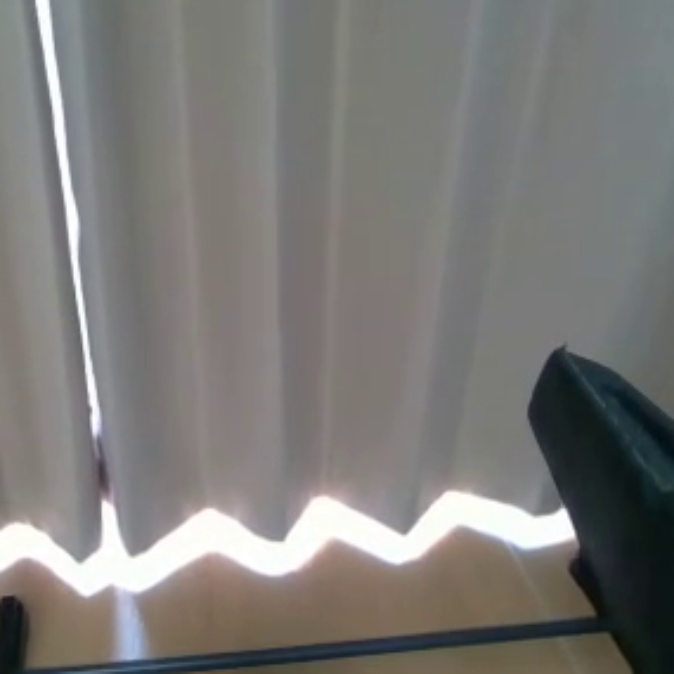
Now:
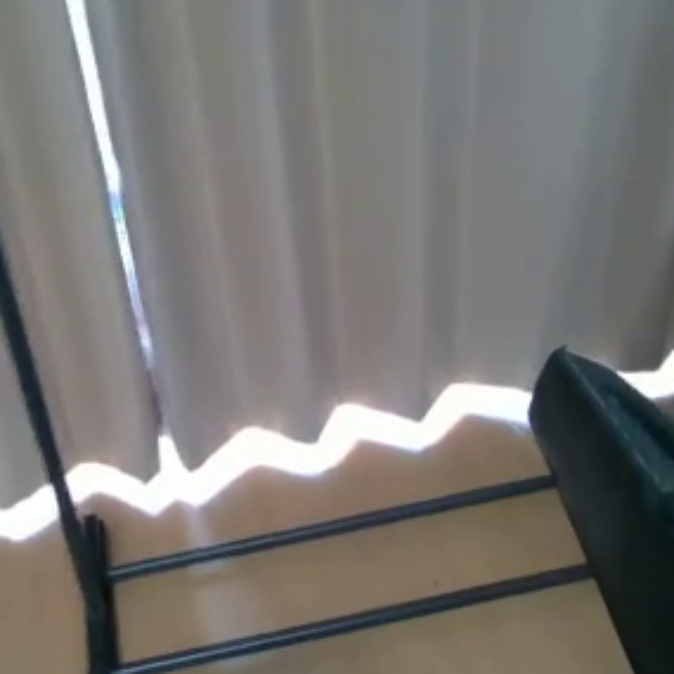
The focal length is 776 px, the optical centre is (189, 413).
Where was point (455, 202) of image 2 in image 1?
[479, 293]
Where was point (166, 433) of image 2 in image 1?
[111, 505]
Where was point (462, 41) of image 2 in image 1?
[514, 108]
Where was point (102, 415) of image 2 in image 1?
[39, 476]
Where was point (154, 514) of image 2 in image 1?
[85, 597]
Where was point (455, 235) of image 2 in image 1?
[474, 330]
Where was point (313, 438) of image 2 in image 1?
[279, 535]
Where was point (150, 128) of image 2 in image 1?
[122, 165]
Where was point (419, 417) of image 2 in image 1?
[405, 530]
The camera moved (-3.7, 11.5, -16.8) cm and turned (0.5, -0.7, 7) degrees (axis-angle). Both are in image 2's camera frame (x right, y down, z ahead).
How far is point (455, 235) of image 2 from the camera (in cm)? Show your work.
In image 1: (474, 330)
Lens distortion: small
Without the rotation = (474, 330) rotated by (-0.5, 0.7, -7) degrees = (473, 302)
Shift in y = 302 - 235 = 67 px
Pixels from centre = 302 - 413 = -111 px
Depth = (focal length · move down - pixels from centre · move ahead) / shift = (776 · 11.5 - (-111) · (-16.8)) / 67 = (8924 - 1864.8) / 67 = 7059.2 / 67 = 105.4 cm
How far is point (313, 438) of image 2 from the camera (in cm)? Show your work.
In image 1: (279, 535)
Lens distortion: small
Without the rotation = (279, 535) rotated by (-0.5, 0.7, -7) degrees = (303, 530)
Shift in y = 530 - 438 = 92 px
Pixels from centre = 530 - 413 = 117 px
Depth = (focal length · move down - pixels from centre · move ahead) / shift = (776 · 11.5 - 117 · (-16.8)) / 92 = (8924 - (-1965.6)) / 92 = 10889.6 / 92 = 118.4 cm
